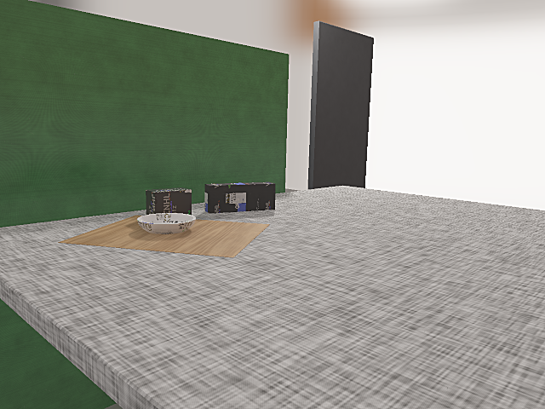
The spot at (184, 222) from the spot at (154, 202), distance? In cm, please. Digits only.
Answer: 14.6
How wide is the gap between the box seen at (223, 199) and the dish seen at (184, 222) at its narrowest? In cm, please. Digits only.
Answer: 13.1
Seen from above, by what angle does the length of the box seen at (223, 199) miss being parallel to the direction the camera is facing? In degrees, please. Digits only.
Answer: 64
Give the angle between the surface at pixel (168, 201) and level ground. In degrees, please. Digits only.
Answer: 90
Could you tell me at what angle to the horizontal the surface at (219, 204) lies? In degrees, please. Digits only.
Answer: 90
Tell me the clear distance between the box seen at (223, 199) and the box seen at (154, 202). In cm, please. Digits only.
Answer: 5.2
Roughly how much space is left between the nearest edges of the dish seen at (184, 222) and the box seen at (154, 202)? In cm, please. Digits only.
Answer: 3.6
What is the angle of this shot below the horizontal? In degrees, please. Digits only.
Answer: 9
